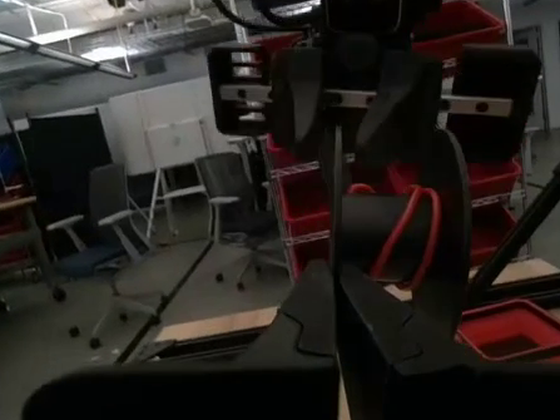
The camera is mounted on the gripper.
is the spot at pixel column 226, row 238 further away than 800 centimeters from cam No.
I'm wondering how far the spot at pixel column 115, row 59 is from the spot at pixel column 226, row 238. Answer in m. Approximately 3.112 meters.
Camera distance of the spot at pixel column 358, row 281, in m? Approximately 0.091 meters.
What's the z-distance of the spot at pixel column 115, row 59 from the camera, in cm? Approximately 494.0 centimeters.
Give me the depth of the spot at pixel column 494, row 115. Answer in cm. Approximately 22.6 centimeters.
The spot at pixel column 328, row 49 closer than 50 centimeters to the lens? Yes.
